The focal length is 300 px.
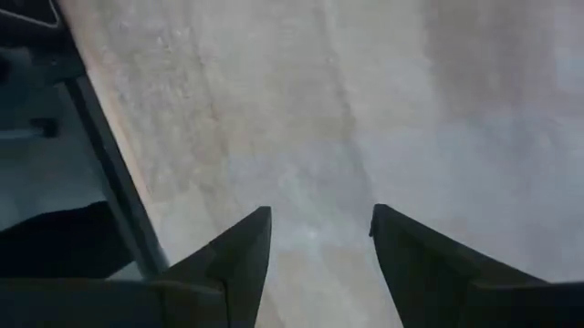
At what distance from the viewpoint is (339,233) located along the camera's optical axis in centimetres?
19.7

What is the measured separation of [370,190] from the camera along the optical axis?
0.191 meters

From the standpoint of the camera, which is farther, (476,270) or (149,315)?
(476,270)

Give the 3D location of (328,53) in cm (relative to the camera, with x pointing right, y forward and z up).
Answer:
(2.1, 17.5, 6.6)

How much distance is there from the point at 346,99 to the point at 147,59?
121 mm

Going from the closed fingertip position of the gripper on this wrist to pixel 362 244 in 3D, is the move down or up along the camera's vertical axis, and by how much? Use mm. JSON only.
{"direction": "down", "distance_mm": 35}

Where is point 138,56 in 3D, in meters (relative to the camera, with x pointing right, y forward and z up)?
(-0.092, 0.174, 0.065)

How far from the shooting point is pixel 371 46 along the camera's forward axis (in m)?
0.174

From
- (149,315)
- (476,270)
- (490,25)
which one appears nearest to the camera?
(149,315)

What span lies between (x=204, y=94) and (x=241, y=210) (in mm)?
76

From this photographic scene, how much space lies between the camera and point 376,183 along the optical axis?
190 millimetres

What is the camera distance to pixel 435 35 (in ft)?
0.567

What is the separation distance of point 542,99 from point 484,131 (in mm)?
39

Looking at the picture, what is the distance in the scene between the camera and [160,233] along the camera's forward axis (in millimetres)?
196

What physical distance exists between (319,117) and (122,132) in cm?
12.3

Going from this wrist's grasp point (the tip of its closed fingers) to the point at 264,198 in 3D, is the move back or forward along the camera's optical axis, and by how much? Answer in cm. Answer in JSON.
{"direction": "forward", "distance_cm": 8.3}

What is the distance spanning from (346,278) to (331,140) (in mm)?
96

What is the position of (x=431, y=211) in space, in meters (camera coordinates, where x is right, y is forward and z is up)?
(0.091, 0.194, -0.031)

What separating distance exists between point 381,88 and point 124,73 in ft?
0.509

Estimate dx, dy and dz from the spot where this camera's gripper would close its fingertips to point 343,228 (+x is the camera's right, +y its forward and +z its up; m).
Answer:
(0.023, 0.087, -0.023)

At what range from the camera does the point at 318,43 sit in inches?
6.83

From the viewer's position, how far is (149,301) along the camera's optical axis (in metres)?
0.035

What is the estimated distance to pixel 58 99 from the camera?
0.582ft

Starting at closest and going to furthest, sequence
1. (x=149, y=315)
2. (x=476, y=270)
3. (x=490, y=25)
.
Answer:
(x=149, y=315)
(x=476, y=270)
(x=490, y=25)

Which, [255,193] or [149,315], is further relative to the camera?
[255,193]

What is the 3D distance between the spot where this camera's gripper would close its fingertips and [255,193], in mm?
89
